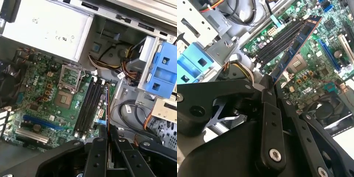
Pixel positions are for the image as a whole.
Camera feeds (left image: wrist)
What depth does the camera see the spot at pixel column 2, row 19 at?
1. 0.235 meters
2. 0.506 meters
1
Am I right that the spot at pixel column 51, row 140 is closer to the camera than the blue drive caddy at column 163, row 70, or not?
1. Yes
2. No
2
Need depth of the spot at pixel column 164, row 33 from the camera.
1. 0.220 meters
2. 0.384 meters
1
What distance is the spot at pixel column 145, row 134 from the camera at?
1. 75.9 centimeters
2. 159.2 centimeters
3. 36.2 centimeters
3
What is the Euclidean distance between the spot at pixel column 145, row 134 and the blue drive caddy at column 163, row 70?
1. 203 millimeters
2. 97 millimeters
1
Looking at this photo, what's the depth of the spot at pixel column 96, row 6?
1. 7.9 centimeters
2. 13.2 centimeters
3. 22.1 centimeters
3
